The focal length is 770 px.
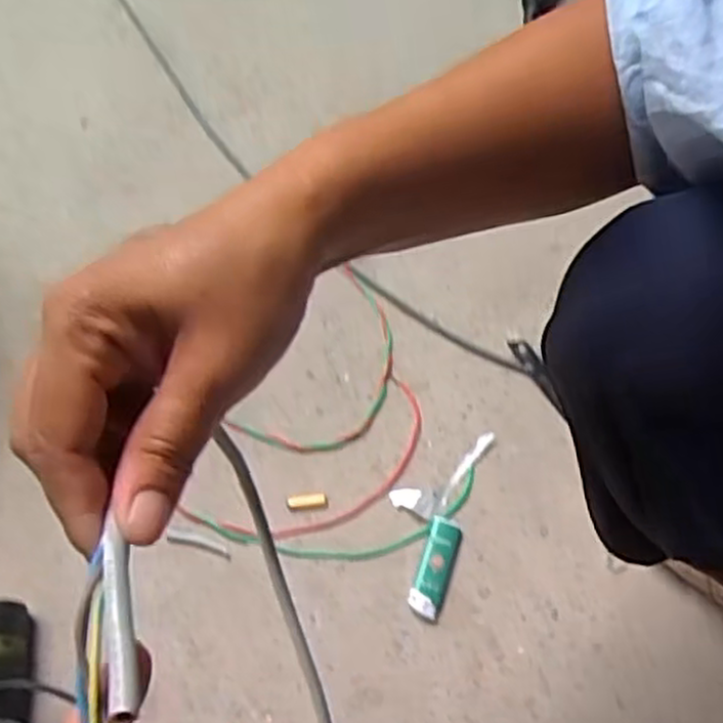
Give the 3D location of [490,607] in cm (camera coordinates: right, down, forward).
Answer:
(10.2, 19.6, 61.3)

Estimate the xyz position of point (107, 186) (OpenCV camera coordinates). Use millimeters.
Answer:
(-271, -186, 820)

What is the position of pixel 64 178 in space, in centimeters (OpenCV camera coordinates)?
(-32.2, -19.8, 83.3)

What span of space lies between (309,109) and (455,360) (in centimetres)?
35.6

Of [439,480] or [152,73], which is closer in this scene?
[439,480]

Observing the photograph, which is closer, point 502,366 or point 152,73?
point 502,366

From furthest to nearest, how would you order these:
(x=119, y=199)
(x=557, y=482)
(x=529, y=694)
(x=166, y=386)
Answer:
(x=119, y=199)
(x=557, y=482)
(x=529, y=694)
(x=166, y=386)

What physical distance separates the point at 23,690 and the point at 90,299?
0.462m

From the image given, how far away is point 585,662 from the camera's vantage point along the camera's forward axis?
1.932ft

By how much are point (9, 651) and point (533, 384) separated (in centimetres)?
48.1

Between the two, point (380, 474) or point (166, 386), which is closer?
point (166, 386)

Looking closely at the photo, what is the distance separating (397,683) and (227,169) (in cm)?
55.1

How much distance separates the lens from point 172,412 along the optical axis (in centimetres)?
24.0

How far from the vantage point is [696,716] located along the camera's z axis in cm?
56.6

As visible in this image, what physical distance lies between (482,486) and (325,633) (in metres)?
0.179

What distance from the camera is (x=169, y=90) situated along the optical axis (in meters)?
0.883

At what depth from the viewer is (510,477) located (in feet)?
2.180

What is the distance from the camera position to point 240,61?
2.870 ft

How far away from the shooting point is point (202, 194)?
831 mm

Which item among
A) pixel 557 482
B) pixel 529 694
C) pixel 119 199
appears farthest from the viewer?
pixel 119 199

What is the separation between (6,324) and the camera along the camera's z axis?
30.58 inches

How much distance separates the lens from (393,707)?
1.915ft

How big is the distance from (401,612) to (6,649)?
0.304 meters
